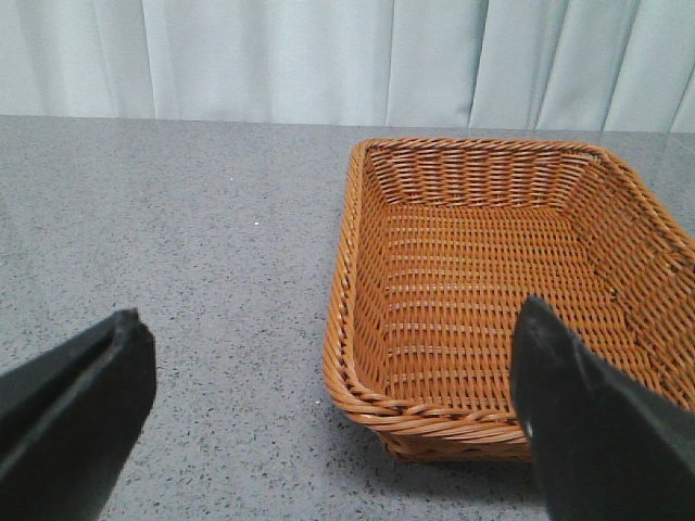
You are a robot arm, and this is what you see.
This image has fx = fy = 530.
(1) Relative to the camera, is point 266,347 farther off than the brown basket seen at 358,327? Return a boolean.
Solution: true
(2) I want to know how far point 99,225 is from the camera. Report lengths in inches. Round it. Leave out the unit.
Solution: 19
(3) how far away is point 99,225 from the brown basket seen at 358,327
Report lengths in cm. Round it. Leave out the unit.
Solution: 31
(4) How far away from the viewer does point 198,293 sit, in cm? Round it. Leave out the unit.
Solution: 41
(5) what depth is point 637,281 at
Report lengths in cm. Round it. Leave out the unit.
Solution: 38
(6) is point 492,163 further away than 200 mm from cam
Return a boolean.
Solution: true
